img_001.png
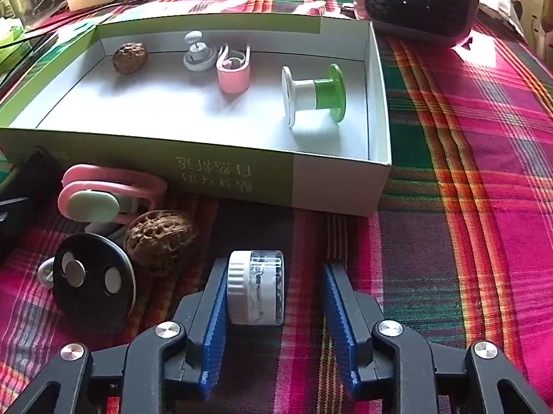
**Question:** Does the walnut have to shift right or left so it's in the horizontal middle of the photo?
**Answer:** right

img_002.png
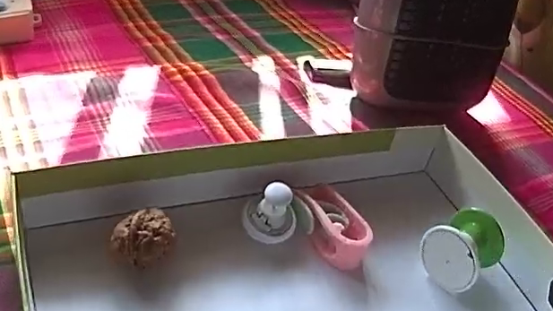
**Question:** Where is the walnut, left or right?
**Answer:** left

